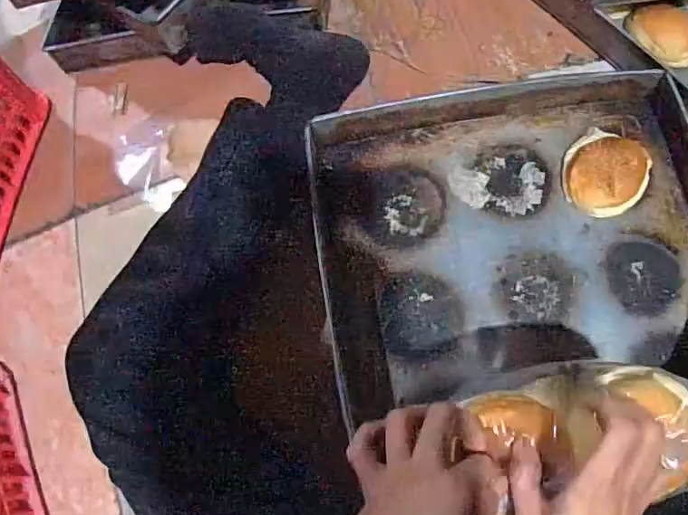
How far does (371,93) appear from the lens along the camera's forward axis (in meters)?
0.628

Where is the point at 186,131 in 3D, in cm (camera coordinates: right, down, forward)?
(-19.0, -14.9, 64.5)

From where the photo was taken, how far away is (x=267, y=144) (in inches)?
21.38

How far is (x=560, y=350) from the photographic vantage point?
518 mm

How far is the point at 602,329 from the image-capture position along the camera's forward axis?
0.511 m

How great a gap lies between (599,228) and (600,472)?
34.2 centimetres

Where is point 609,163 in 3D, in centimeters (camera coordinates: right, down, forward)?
(26.6, -9.8, 51.9)

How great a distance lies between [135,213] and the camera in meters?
0.636

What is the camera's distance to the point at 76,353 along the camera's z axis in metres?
0.425

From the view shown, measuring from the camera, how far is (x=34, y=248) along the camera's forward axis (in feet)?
2.121

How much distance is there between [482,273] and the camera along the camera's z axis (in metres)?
0.545

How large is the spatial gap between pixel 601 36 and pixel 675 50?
0.108 meters

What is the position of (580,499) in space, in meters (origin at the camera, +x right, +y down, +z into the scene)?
(0.124, 0.131, 0.263)

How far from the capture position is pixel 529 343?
522 millimetres
